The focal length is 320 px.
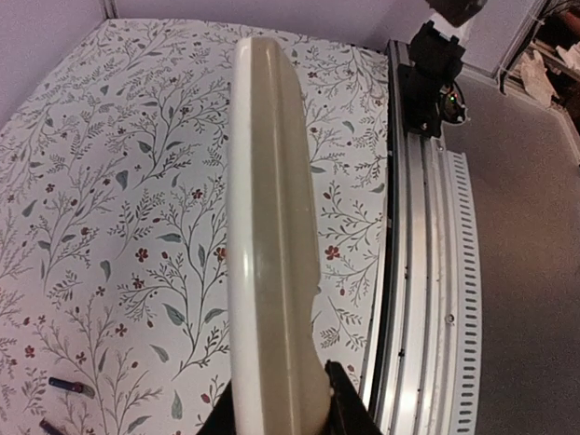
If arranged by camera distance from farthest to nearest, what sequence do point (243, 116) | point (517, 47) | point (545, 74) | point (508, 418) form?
point (545, 74)
point (517, 47)
point (508, 418)
point (243, 116)

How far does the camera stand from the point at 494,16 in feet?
1.668

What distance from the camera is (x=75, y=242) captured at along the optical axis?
346 mm

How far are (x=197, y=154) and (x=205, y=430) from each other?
1.341 ft

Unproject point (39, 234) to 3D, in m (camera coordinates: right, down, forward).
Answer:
(-0.343, 0.024, 0.343)

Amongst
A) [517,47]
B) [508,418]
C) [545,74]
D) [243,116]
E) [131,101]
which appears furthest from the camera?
[545,74]

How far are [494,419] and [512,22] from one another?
0.764 m

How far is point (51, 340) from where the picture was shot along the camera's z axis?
0.932 ft

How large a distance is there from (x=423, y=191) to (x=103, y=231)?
442mm

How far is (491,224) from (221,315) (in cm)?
40.1

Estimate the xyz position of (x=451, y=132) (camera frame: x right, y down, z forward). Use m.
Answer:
(0.288, -0.150, 0.503)

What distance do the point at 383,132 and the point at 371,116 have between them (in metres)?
0.038

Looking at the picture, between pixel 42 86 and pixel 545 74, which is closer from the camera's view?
pixel 42 86

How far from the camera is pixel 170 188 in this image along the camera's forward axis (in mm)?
397

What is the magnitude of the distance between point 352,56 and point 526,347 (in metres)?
0.602

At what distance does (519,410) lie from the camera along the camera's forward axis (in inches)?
11.26

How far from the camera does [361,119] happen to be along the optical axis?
1.611 ft

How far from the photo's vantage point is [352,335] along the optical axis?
1.082 feet

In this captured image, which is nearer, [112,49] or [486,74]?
[112,49]

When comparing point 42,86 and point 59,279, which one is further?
point 42,86

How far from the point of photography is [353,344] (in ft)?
1.066

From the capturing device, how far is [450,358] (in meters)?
0.320

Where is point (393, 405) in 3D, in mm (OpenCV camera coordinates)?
(113, 206, 295)
